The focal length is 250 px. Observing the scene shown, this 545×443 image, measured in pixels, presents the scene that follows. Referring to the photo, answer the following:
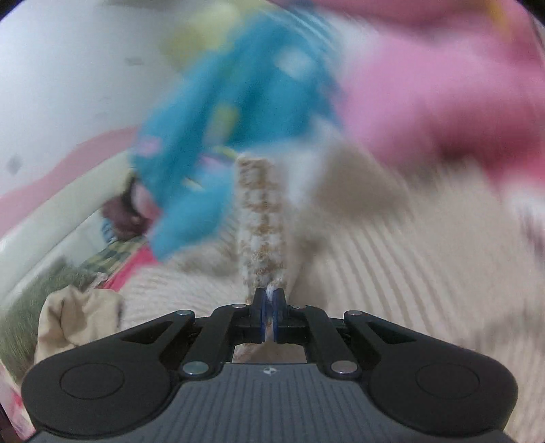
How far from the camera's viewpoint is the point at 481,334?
0.12 metres

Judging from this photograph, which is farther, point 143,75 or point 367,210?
point 143,75

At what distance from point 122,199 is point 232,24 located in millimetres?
1402

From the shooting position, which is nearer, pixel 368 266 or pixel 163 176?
pixel 368 266

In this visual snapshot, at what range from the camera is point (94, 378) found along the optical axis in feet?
0.15

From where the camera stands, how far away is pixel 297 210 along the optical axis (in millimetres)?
277

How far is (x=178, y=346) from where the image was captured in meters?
0.07

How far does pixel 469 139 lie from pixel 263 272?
0.26m

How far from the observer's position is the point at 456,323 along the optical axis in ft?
0.45

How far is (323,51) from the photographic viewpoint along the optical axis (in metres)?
0.35

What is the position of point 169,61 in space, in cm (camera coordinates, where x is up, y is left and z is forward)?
(137.0, 82.2, 154.5)

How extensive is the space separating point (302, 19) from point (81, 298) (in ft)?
2.35

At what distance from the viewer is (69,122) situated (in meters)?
0.92

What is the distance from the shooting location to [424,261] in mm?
191

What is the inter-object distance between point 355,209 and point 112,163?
1243mm

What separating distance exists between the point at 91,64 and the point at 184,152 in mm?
1377

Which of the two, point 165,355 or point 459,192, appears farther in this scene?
point 459,192

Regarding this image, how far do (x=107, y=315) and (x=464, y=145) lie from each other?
0.58 metres

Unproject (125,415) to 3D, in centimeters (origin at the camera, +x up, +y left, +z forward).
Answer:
(-3.8, 3.2, 3.8)

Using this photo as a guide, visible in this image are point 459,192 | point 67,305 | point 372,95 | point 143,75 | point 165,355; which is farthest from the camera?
point 143,75

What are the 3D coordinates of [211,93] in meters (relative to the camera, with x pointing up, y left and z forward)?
(0.301, 0.133, 0.472)

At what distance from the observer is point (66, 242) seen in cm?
80.1

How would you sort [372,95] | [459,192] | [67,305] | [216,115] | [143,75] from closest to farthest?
[459,192] → [372,95] → [67,305] → [216,115] → [143,75]
